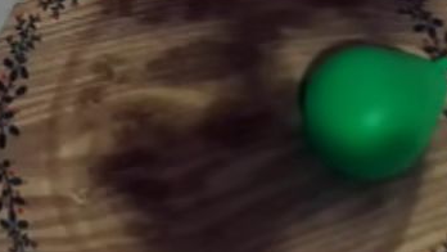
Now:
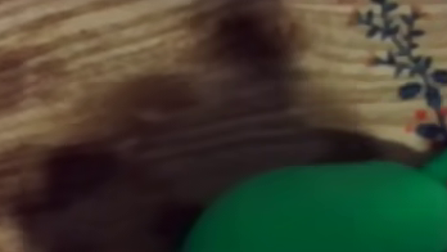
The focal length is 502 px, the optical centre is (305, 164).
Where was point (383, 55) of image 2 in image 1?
[405, 9]
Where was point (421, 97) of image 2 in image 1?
[425, 31]
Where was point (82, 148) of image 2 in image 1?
[241, 44]
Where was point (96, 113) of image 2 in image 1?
[252, 26]
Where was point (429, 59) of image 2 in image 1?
[430, 13]
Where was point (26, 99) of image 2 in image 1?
[209, 15]
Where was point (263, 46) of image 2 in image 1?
[346, 0]
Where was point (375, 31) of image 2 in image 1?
out of view
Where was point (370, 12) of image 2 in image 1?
out of view
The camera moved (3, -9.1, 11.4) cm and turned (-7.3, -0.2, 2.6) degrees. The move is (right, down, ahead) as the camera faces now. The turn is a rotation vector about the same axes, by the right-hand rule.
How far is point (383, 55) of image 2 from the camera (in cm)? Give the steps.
Match in image 1: (405, 9)
Lens distortion: too large to triangulate
Depth ≈ 14.2 cm
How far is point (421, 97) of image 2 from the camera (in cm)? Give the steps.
Match in image 1: (425, 31)
Lens distortion: too large to triangulate
Depth ≈ 14.5 cm
